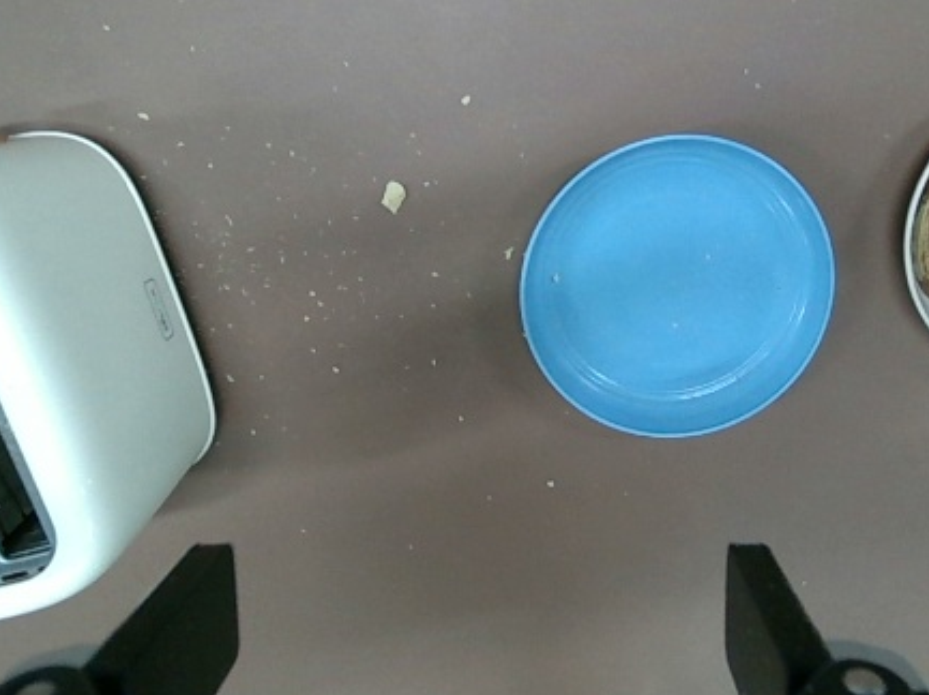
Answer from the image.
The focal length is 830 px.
Operator: Question for the scene: gripper goes 82 cm ahead in its facing direction — is the blue plate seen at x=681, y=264 still beyond it?
A. No B. Yes
Robot: A.
Operator: Question for the scene: gripper goes 9 cm ahead in its facing direction — is the white toaster still beyond it?
A. No B. Yes
Robot: B.
Operator: how much up/down does the arm need to go, in the gripper's frame, to face the blue plate straight on
Robot: Up 1.8 cm
Operator: How far up or down in the gripper frame must the TCP shift to be aligned with the white toaster?
Robot: Up 1.2 cm
